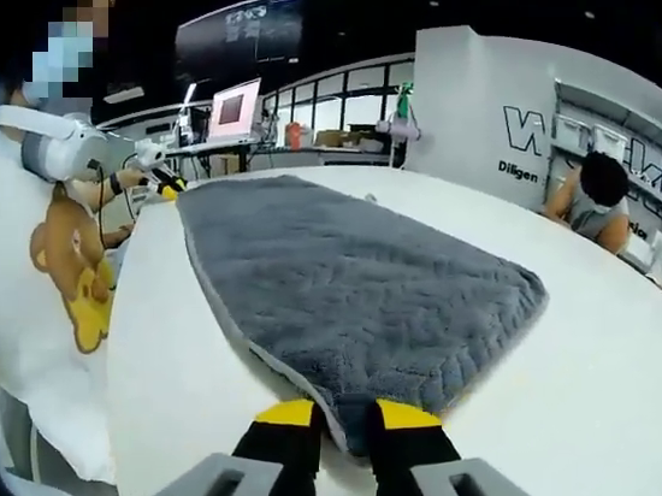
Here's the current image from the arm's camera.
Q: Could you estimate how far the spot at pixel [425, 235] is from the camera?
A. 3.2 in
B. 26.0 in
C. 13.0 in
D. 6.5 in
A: C. 13.0 in
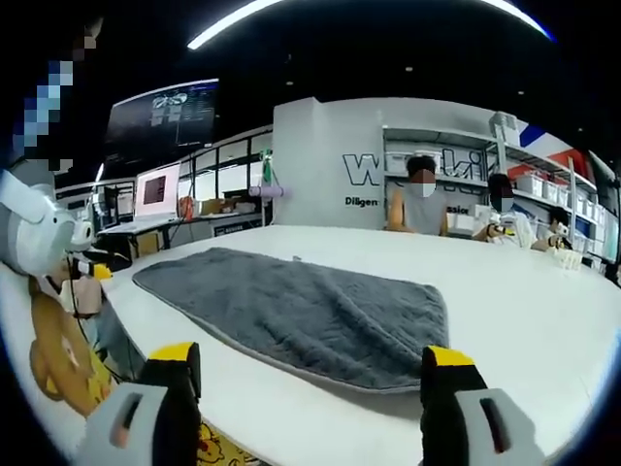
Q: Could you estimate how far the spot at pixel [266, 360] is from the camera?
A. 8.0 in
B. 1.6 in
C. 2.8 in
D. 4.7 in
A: A. 8.0 in
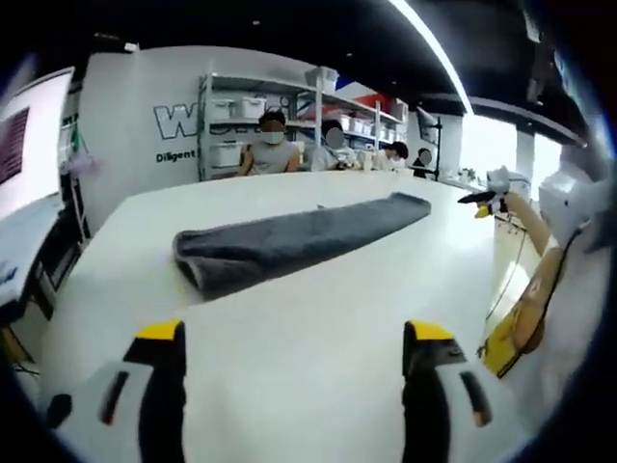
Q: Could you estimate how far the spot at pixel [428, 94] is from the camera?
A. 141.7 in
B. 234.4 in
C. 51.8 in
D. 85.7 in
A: A. 141.7 in
